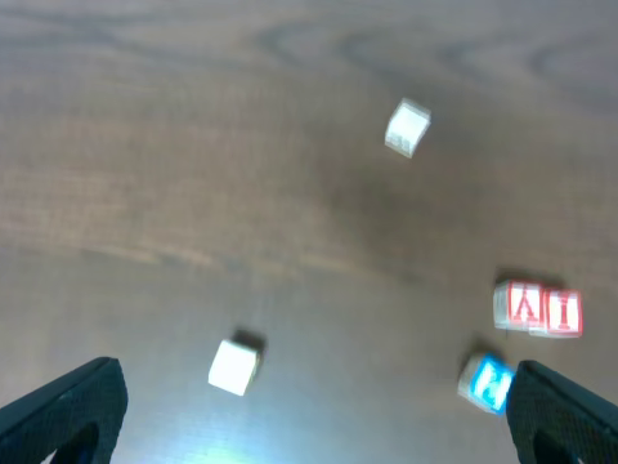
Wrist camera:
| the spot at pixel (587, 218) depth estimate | 390mm |
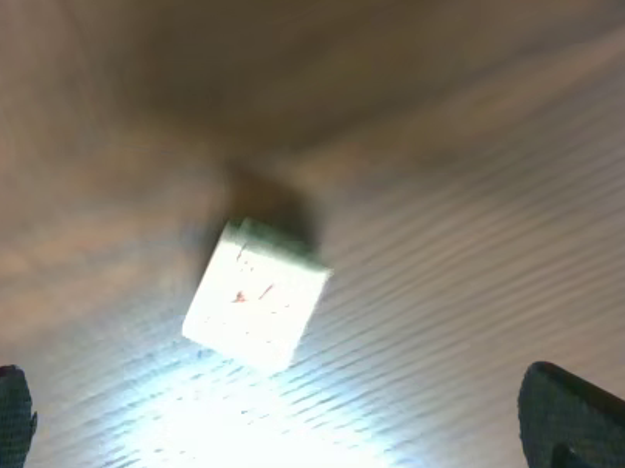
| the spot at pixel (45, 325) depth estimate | 169mm |
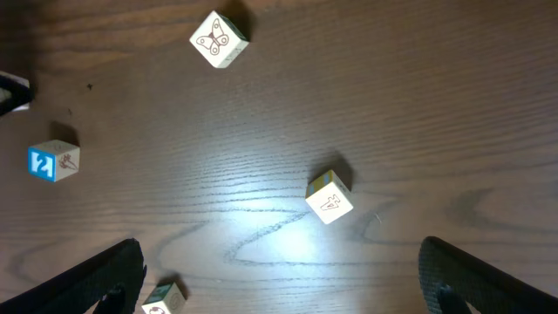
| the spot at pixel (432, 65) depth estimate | 225mm |
